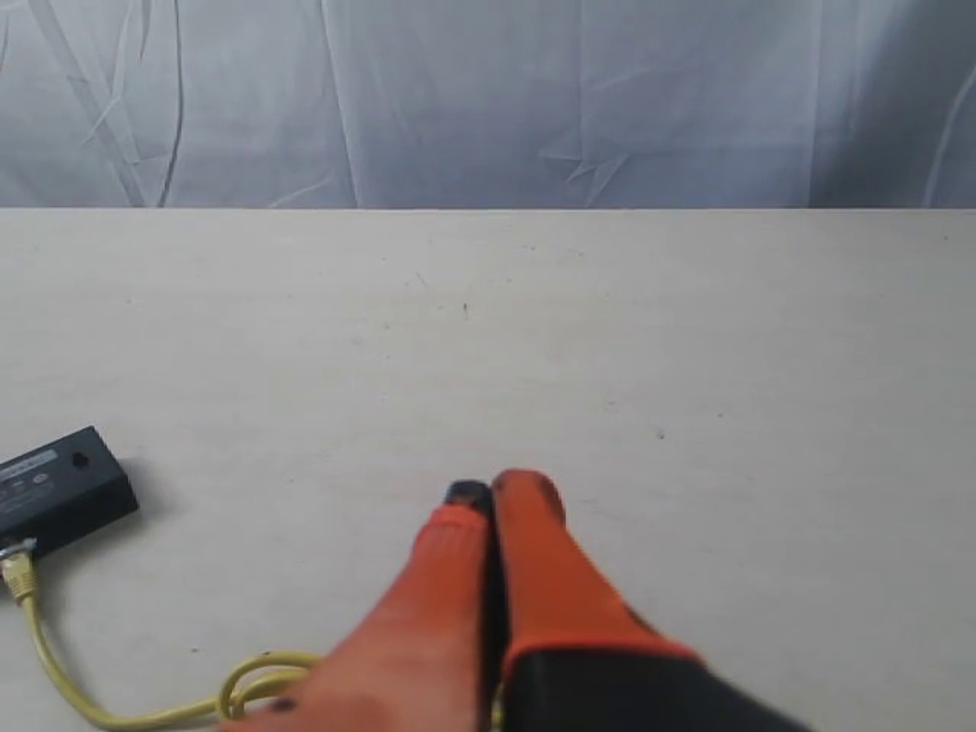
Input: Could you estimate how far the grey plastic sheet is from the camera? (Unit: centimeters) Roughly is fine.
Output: 81 cm.
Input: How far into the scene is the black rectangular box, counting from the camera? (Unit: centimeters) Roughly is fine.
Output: 36 cm.
